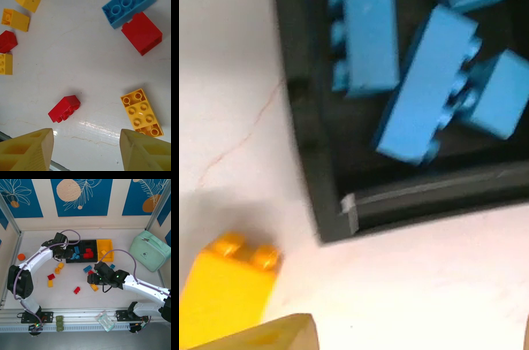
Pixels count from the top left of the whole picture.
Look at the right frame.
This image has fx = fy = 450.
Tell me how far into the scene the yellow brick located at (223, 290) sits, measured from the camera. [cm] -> Around 18.2 cm.
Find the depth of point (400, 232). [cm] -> The camera is 21.9 cm from point (400, 232).
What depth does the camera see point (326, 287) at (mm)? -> It's roughly 217 mm from the lens.
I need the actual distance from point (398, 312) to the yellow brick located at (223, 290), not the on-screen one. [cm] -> They're about 8.4 cm apart.
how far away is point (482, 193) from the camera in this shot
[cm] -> Roughly 18.3 cm.
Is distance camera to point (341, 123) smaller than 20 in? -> yes
